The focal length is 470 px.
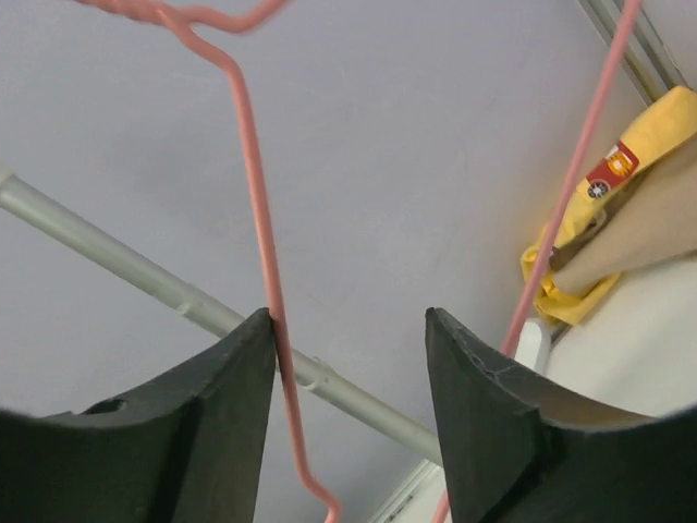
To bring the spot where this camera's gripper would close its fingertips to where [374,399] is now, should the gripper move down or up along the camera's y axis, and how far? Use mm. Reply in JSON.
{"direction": "down", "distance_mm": 100}

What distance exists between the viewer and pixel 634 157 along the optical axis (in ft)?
1.550

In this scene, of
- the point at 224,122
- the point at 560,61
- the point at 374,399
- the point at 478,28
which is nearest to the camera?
the point at 374,399

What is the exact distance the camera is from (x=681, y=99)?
0.460 meters

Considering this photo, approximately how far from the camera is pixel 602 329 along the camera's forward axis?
49.6 cm

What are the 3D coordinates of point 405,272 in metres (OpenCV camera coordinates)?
(0.066, 0.013, 0.542)

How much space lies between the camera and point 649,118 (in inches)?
18.67

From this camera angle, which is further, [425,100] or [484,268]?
[484,268]

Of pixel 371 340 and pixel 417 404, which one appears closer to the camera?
pixel 371 340

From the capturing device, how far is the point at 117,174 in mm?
427

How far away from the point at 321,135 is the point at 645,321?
1.226 ft

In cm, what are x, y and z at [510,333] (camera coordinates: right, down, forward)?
(20.7, 9.2, 59.5)

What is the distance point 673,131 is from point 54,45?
57.0 cm

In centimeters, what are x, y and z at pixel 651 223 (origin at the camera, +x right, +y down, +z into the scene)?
(30.8, -3.8, 47.0)

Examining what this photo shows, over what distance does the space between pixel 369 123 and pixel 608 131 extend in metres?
0.295

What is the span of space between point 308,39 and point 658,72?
39.2 centimetres

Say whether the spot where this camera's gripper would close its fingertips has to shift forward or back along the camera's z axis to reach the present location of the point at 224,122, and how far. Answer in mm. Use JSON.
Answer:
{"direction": "forward", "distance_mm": 287}

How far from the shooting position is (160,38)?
0.400m

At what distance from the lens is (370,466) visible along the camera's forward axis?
629mm

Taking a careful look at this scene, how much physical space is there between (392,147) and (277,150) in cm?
11.9

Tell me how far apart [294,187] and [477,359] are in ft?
1.301

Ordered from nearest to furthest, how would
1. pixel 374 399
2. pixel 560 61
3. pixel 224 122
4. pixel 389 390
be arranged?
pixel 374 399
pixel 224 122
pixel 560 61
pixel 389 390

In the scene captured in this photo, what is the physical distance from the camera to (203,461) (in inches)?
2.86

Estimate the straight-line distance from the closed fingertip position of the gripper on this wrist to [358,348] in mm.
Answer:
419

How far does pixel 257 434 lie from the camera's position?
0.111 metres

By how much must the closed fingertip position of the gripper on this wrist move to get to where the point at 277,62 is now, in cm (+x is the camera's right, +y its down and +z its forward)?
(-6.6, -19.9, 28.2)

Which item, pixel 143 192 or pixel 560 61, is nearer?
pixel 143 192
